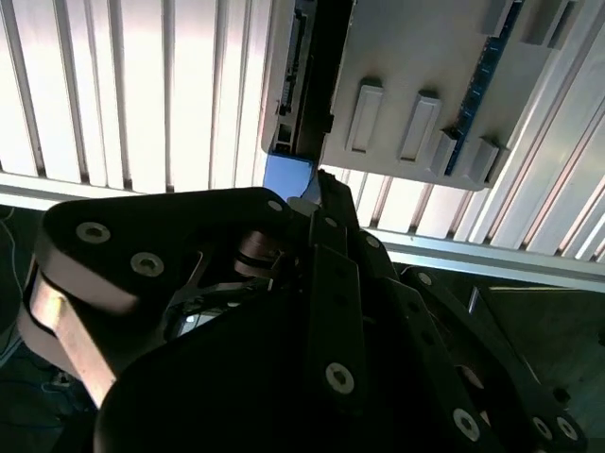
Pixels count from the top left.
Prompt: Say how much deeper the surface at (81, 147) sits than the surface at (571, 54).
Response: roughly 2.0 inches

Prompt: Say how much deeper the surface at (465, 289) sits than the surface at (206, 142).
Response: roughly 40.5 inches

Prompt: Say how much deeper the surface at (465, 118) sits than the surface at (80, 291).
Response: roughly 8.8 inches

Prompt: Give the depth of the surface at (539, 237) relative to the camera.
Response: roughly 14.7 inches

